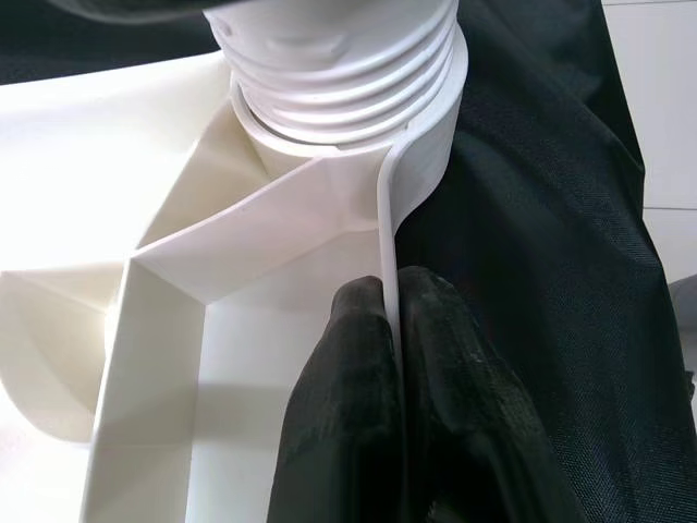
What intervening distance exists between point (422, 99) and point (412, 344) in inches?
2.35

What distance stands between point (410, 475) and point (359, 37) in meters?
0.073

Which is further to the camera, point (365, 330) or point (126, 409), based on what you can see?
point (126, 409)

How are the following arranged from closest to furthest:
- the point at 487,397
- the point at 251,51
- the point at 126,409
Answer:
the point at 487,397 → the point at 251,51 → the point at 126,409

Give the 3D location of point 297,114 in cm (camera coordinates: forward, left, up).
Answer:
(10.1, 1.3, 3.3)

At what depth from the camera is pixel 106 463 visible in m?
0.107

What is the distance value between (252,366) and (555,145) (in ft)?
0.404

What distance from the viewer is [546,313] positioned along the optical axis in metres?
0.125

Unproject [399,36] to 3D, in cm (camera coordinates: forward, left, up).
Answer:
(8.4, -0.9, 4.2)

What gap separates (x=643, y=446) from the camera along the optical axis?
112mm

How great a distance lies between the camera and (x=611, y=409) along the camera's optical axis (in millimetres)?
114

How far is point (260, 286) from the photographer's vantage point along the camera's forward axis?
0.485 ft

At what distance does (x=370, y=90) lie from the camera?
0.091m

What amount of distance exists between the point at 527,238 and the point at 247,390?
0.098 m

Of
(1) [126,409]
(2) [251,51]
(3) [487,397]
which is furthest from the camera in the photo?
(1) [126,409]

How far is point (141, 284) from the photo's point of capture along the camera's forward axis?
0.132 m

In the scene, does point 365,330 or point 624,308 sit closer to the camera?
point 365,330

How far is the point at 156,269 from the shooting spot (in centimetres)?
13.6

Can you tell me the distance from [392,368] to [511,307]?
0.240ft

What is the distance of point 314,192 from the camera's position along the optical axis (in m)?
0.121

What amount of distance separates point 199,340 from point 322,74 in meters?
0.098

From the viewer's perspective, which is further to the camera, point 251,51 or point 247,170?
point 247,170

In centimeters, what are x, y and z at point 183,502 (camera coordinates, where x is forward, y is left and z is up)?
(12.4, 4.8, -6.8)
